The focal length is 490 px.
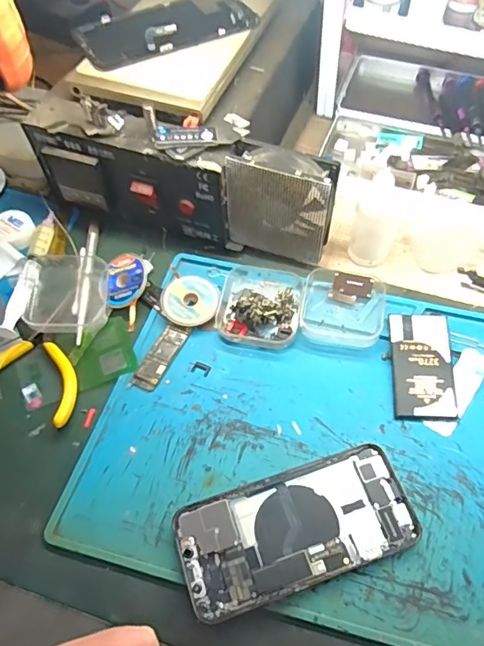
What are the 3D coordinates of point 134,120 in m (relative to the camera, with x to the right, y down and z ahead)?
(-0.082, -0.153, 0.407)

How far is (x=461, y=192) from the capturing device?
1.518ft

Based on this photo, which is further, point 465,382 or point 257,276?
point 257,276

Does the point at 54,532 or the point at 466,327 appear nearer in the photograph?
the point at 54,532

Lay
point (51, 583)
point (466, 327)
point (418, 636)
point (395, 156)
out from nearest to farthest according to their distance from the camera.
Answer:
point (418, 636) → point (51, 583) → point (466, 327) → point (395, 156)

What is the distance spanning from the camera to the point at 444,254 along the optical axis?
426 millimetres

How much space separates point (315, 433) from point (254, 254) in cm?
17.3

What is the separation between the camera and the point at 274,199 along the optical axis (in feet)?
1.242

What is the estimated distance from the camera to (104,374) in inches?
14.58

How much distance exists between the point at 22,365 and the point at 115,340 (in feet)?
0.232

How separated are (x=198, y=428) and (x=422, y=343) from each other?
177 mm

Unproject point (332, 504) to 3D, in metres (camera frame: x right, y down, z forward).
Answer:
(0.058, 0.117, 0.302)

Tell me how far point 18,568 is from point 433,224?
0.415 metres

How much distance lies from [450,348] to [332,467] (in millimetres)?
130

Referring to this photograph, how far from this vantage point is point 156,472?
32.3cm

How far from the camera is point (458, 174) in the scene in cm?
47.4

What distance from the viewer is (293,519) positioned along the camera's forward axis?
299mm

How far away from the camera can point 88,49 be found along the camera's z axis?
16.68 inches

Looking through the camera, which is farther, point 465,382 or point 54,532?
point 465,382

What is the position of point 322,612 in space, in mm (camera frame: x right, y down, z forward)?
(47, 169, 267)

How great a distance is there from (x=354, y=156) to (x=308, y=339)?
0.221m

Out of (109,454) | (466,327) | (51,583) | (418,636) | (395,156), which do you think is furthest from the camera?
(395,156)

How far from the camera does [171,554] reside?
0.290 m
